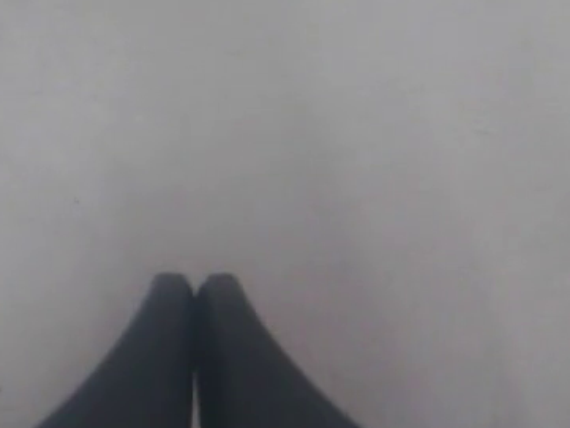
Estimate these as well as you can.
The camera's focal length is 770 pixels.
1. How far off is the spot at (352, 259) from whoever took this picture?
16.4 cm
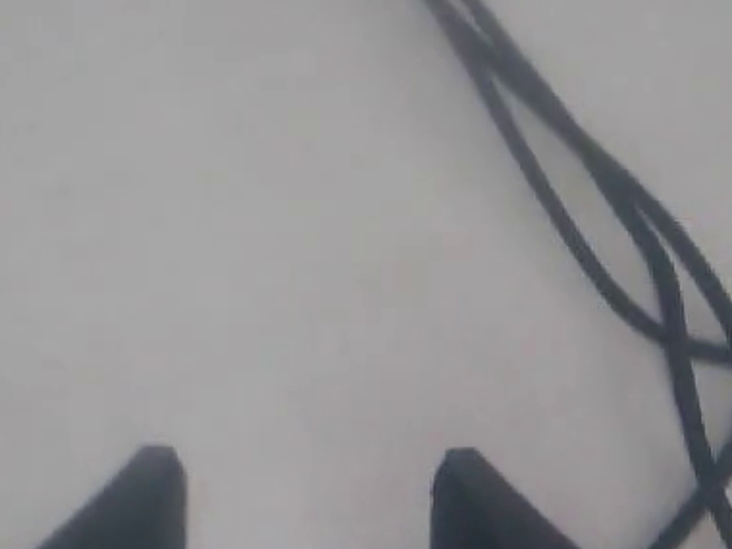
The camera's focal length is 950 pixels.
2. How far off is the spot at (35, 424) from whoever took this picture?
35.9 cm
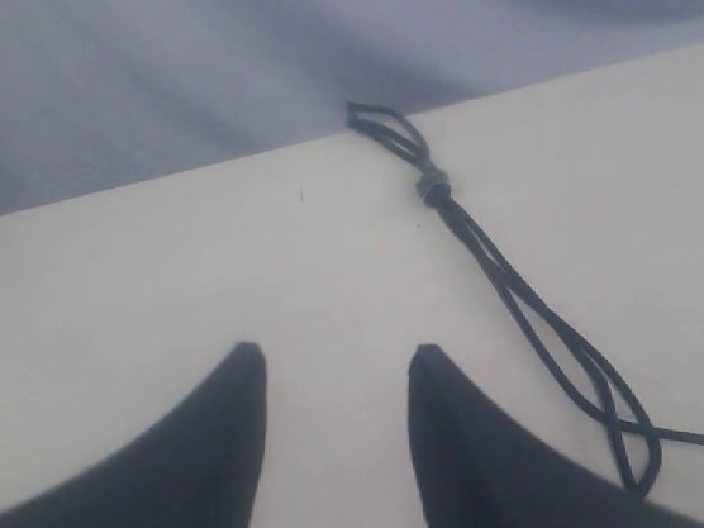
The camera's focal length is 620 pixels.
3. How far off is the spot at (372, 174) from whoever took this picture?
62.2 cm
